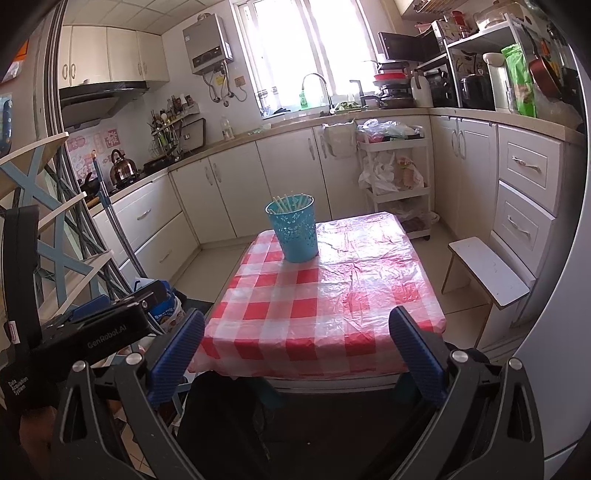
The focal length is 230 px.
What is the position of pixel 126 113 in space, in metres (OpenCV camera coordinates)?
(-1.645, -1.289, 1.433)

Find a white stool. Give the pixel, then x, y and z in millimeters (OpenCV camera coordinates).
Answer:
(488, 273), at (667, 93, 583)

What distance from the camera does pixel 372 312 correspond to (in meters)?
0.424

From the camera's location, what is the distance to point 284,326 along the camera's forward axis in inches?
17.58

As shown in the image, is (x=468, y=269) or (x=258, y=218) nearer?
(x=468, y=269)

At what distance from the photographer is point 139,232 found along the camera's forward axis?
119.9 cm

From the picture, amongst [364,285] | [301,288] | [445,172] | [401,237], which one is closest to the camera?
[364,285]

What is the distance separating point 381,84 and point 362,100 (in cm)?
24.6

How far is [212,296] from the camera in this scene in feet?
4.301

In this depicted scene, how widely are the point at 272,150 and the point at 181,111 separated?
3.638 feet

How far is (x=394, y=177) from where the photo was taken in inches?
45.77

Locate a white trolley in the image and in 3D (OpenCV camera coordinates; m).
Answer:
[399, 177], at (0.590, -0.401, 1.179)

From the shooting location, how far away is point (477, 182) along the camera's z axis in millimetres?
758

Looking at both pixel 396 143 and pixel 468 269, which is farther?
pixel 396 143

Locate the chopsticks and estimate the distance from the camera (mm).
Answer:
(281, 205), 656 mm

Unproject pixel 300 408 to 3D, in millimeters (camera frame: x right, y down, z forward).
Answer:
(9, 556, 638)

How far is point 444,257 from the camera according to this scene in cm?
107.1

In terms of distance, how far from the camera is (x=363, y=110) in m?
1.197

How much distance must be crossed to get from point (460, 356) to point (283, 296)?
1.584 ft

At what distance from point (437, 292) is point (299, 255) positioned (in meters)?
0.734
